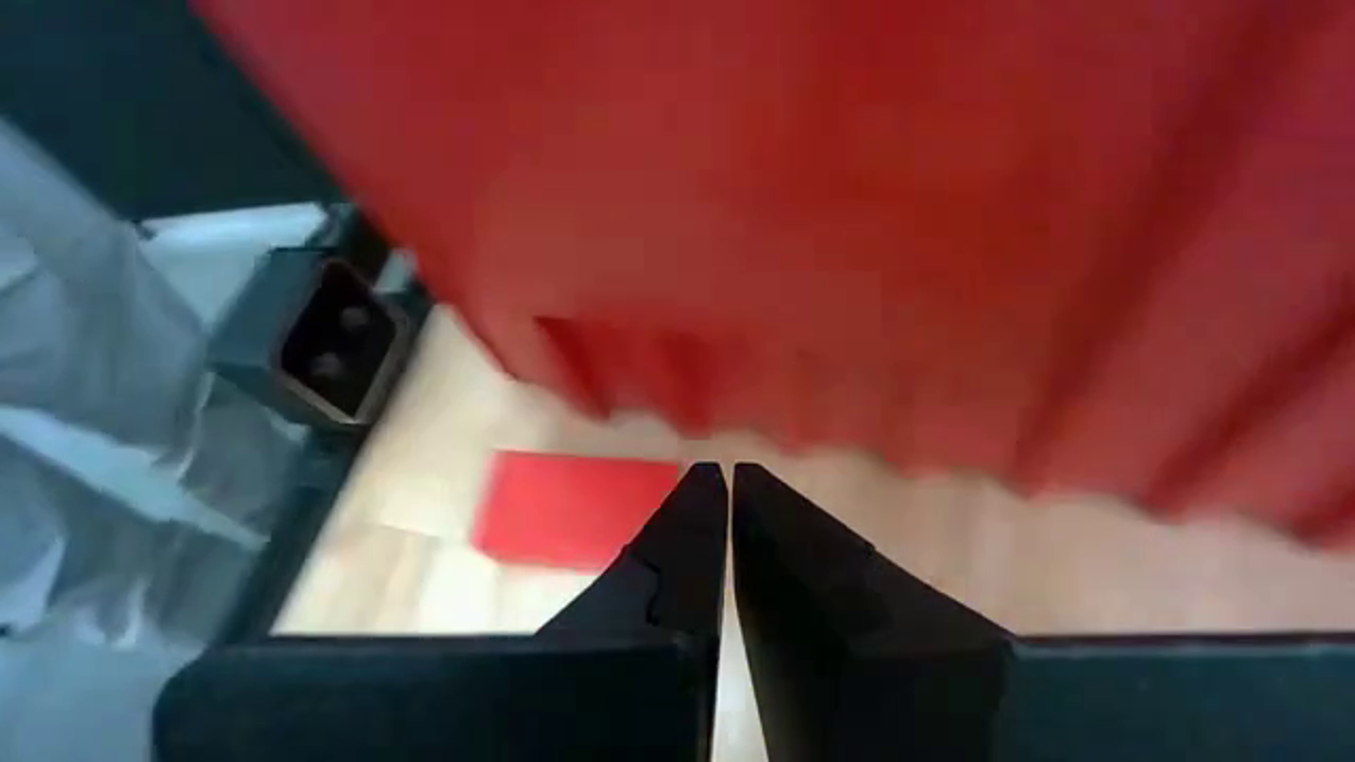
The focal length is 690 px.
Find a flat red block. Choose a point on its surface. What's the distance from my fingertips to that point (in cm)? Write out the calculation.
Where the fingertips would meet: pixel (742, 500), depth ~ 10.9 cm
Flat red block: pixel (572, 509), depth ~ 19.7 cm
Ahead = object depth - fingertip depth = 19.7 - 10.9 = 8.8 cm
Right of the fingertips ~ -4.0 cm
Down from the fingertips ~ 1.8 cm
Straight-line distance = sqrt(ahead**2 + right**2 + down**2) = sqrt(8.8**2 + (-4.0)**2 + 1.8**2) = 9.8 cm
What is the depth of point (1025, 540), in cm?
17.9
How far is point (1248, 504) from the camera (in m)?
0.16
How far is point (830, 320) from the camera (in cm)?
14.2
